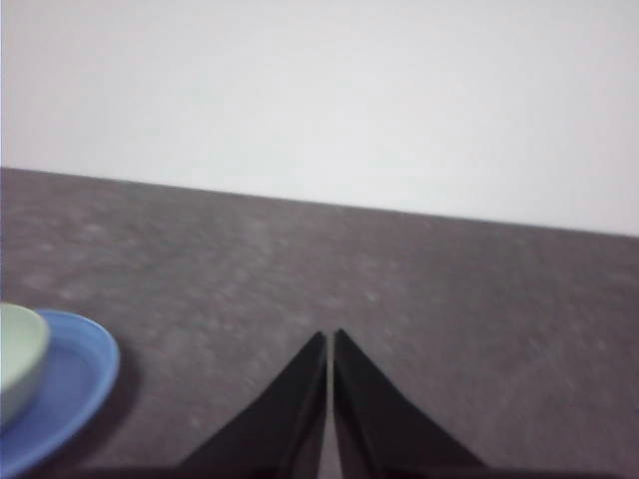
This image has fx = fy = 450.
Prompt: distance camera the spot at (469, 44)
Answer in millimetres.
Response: roughly 631 mm

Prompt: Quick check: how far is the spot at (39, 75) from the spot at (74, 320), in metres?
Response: roughly 0.566 m

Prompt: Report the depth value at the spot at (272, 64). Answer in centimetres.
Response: roughly 68.8 cm

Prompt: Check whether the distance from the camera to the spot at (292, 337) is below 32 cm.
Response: no

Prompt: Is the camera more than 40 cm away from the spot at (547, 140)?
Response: yes

